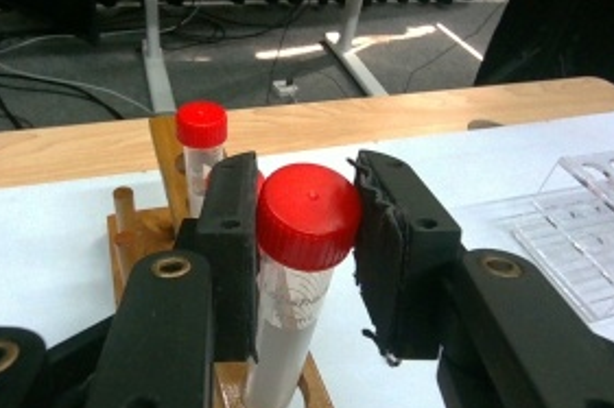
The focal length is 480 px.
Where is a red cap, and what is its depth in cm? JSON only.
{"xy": [199, 116], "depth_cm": 19.0}
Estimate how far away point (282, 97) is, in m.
1.609
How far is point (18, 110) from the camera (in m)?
1.435
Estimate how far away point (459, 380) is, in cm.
7.0
